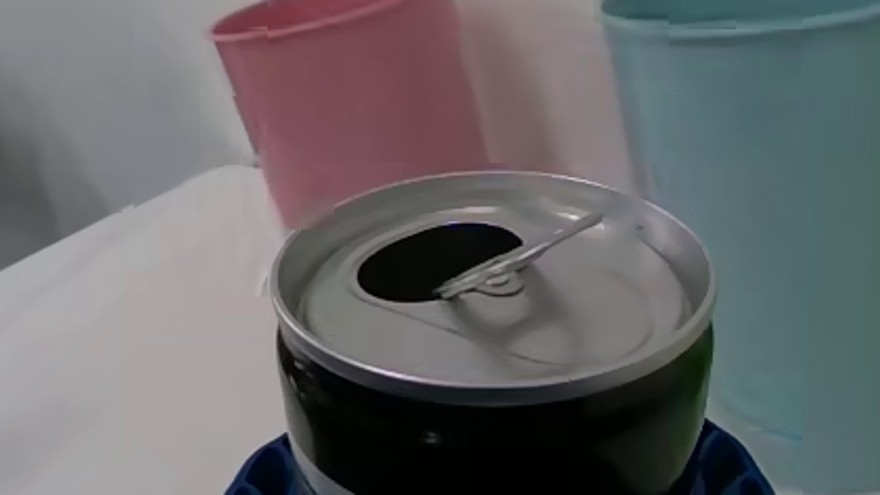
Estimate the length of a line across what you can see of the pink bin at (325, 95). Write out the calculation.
Actual span ≈ 14.2 cm
Edge pixels: (245, 125), (460, 56)
Span in pixels = sqrt((460 - 245)^2 + (125 - 56)^2) = 226 px
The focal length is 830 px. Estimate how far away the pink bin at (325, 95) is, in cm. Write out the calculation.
Depth = focal length * actual span / span in pixels = 830 * 14.2 / 226 = 52.2 cm
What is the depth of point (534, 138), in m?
0.619
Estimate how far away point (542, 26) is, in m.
0.566
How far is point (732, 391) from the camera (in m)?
0.369
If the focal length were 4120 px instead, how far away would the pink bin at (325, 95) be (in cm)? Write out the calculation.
Depth = focal length * actual span / span in pixels = 4120 * 14.2 / 226 = 258.9 cm
